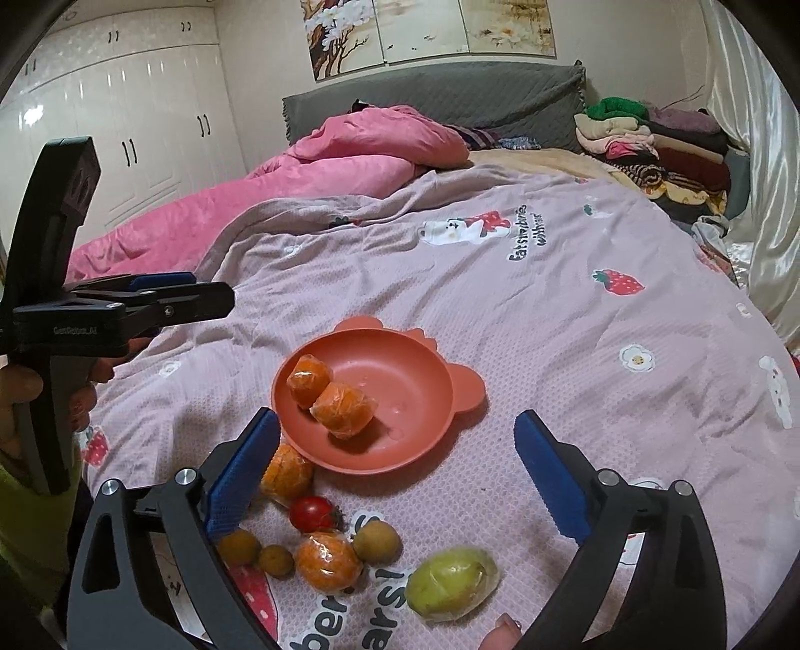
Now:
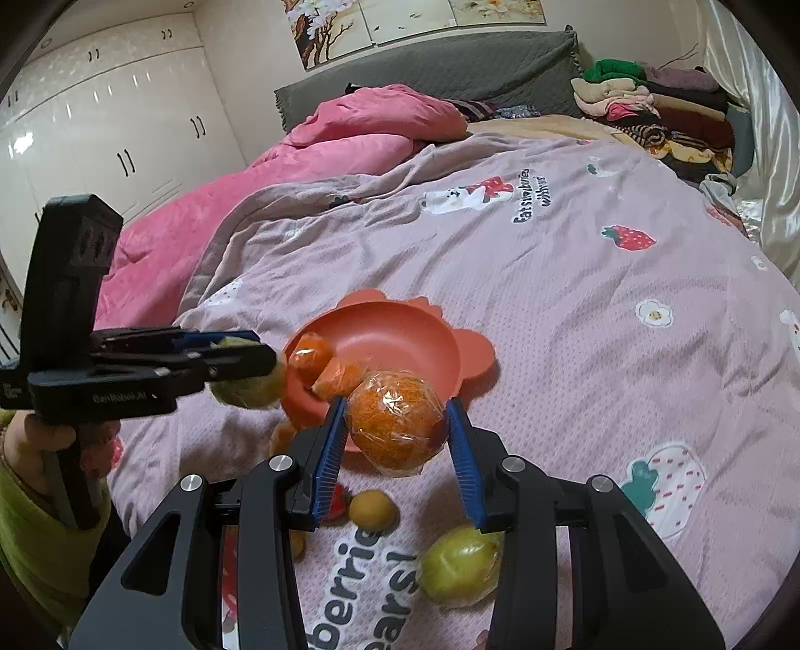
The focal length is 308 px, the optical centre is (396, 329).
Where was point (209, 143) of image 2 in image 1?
[213, 143]
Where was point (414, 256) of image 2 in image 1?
[412, 286]
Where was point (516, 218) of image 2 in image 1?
[512, 255]
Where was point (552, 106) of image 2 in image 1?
[553, 139]
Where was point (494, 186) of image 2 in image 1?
[491, 220]
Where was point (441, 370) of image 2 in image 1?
[434, 401]
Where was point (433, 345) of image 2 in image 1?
[426, 377]
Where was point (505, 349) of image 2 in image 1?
[495, 386]
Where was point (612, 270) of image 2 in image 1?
[600, 314]
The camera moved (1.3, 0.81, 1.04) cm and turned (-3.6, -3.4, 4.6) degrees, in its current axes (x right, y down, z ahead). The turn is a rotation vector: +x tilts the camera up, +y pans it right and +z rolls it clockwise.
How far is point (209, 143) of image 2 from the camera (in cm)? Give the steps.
Match in image 1: (213, 143)
Lens distortion: too large to triangulate
Estimated depth ~ 194.9 cm
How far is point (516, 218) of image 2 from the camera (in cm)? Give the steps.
Match in image 1: (512, 255)
Lens distortion: too large to triangulate
Estimated depth ~ 35.8 cm
